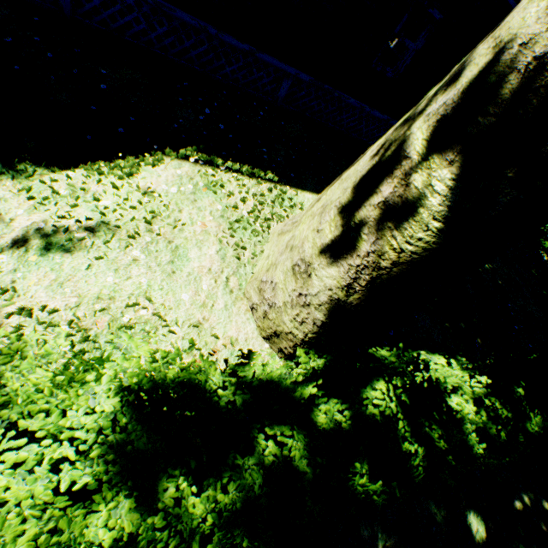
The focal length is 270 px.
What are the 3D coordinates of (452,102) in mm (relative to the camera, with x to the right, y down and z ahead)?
(1519, -1461, 2332)

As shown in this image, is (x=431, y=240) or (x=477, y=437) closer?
(x=431, y=240)

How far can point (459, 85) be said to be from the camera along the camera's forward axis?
2.34m

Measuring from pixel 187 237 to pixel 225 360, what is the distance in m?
2.17

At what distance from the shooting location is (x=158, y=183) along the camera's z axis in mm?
4094

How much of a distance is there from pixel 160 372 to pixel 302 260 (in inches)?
82.6

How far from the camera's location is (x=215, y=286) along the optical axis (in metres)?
3.70

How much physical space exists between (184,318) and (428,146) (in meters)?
3.09

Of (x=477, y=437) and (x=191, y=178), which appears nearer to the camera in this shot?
(x=477, y=437)

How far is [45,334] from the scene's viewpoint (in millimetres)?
2754

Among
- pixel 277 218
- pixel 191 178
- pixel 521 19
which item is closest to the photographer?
pixel 521 19

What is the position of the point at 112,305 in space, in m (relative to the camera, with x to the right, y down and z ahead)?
(-1.76, 0.34, 2.99)

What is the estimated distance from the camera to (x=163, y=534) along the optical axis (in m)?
1.48

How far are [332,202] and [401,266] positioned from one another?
1.18m

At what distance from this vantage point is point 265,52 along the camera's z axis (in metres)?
6.84

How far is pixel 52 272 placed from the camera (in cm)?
306

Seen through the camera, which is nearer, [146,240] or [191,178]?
[146,240]

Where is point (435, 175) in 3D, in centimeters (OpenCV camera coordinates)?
(140, -86, 238)

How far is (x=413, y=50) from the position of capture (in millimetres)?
7508

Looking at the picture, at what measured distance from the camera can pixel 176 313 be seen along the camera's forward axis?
327 centimetres

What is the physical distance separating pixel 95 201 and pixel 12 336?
8.26 ft

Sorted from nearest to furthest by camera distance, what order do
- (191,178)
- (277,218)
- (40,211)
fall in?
(40,211)
(191,178)
(277,218)

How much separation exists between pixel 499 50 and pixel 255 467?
3.48 meters
